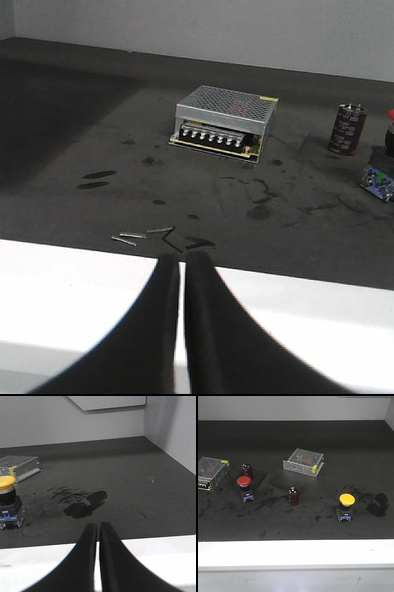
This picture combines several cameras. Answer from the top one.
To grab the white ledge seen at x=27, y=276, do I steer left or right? left
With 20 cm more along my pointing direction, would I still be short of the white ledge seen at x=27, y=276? No.
